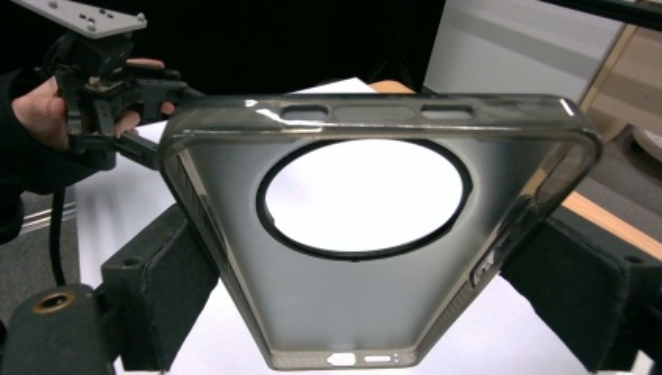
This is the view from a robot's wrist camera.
Input: the surface at (341,285) vs the surface at (411,352), which is further away
1. the surface at (411,352)
2. the surface at (341,285)
Output: 1. the surface at (411,352)
Input: How much farther away does the surface at (269,55) sit than the surface at (327,288)?
1. 1092 mm
2. 612 mm
3. 192 mm
4. 343 mm
Output: 1. 1092 mm
Input: Guess how far the surface at (35,239) is from the lens.
1. 568 mm
2. 2327 mm
3. 1150 mm
Output: 3. 1150 mm
Input: Which one is closer up, the surface at (116,108) or the surface at (138,258)?
1. the surface at (116,108)
2. the surface at (138,258)
Output: 2. the surface at (138,258)
Input: What is the distance between the surface at (116,108) and the surface at (341,285), measured point to point?
1. 490 mm
2. 298 mm
Output: 2. 298 mm
